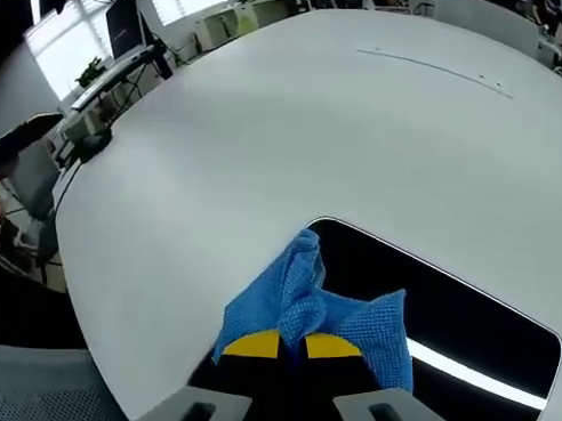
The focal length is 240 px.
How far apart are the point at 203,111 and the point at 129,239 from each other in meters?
0.219

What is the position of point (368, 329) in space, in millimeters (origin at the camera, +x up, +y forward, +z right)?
(-51, 90, 38)

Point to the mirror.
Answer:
(449, 312)

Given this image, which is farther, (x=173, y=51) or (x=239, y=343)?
(x=173, y=51)

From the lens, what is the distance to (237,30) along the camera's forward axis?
127.24 inches

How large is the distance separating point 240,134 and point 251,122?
2.3 cm

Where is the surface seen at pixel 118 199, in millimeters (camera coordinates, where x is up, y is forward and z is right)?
(17, 259, -210)

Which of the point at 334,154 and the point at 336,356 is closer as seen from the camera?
the point at 336,356

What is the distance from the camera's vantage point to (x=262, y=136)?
24.8 cm

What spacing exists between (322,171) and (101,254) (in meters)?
0.249

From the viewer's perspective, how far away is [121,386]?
12.2 cm

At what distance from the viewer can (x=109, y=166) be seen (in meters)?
0.331

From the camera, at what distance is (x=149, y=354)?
136mm

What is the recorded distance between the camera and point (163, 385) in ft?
0.393

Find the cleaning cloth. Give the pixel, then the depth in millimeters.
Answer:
(295, 302), 100 millimeters

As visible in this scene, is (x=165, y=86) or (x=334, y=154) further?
(x=165, y=86)

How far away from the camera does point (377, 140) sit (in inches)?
8.12

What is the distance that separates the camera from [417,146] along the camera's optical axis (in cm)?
19.3
